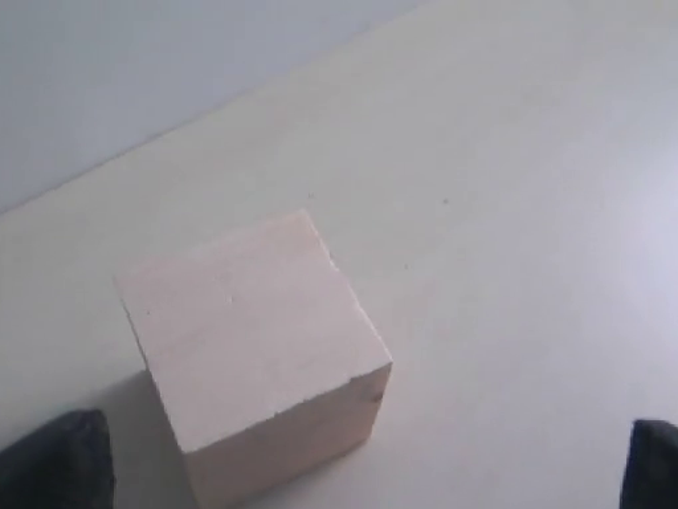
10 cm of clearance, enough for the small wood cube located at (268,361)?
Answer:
Yes
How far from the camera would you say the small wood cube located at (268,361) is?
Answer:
It's 22.9 cm away.
